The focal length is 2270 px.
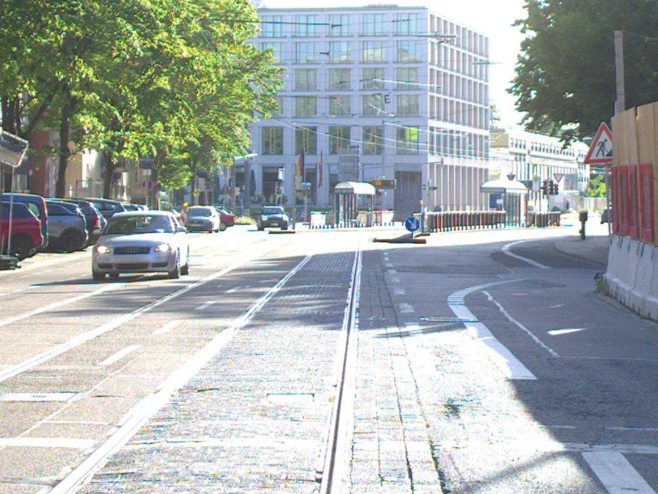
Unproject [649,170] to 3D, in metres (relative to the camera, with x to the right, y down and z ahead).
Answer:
(5.10, -1.21, 35.93)

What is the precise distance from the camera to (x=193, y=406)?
655 inches

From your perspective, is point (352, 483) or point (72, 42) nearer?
point (352, 483)

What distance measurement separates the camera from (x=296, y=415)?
51.7 feet

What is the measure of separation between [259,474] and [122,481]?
30.0 inches

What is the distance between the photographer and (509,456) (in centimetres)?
1342

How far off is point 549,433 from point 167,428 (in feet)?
8.27

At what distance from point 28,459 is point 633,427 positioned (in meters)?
4.44

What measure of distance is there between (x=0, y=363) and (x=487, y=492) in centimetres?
953

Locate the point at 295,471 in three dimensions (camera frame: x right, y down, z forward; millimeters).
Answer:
(-183, 1236, 12571)

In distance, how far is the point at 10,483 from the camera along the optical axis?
12.1 m

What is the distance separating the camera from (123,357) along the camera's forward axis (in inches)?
850

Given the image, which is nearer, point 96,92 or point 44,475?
point 44,475

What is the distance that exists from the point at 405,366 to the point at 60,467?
7885mm

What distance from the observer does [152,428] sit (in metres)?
15.0

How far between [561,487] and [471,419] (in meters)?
3.59

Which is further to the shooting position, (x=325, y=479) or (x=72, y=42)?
(x=72, y=42)

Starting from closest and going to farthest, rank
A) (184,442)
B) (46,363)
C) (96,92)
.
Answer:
(184,442), (46,363), (96,92)

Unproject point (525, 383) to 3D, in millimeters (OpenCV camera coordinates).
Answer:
(1629, 1123, 18786)

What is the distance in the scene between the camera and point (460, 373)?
1981cm

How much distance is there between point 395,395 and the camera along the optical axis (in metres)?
17.6

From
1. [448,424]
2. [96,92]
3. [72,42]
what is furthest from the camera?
[96,92]

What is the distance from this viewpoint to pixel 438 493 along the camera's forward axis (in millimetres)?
11731
